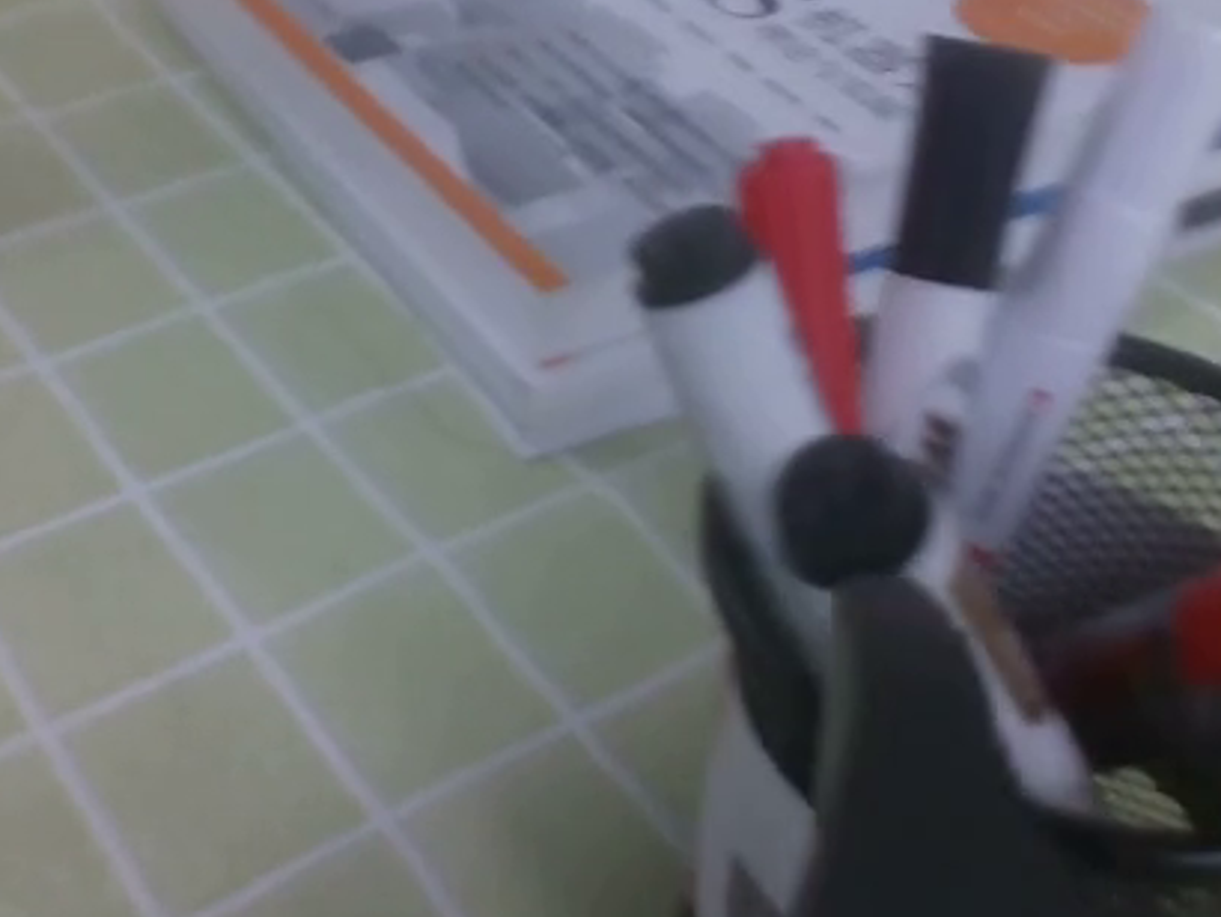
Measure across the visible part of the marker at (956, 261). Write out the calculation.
Actual span ~ 1.3 cm
Edge pixels: (896, 249), (995, 269)
Apparent span = sqrt((995 - 896)**2 + (269 - 249)**2) = 101 px
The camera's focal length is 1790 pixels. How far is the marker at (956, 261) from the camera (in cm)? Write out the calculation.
Depth = focal length * actual span / apparent span = 1790 * 1.3 / 101 = 23.0 cm
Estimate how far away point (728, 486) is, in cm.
20.0
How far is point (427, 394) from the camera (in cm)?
39.4
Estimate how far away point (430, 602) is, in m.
0.34
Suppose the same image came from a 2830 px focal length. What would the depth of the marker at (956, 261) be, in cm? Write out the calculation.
Depth = focal length * actual span / apparent span = 2830 * 1.3 / 101 = 36.4 cm
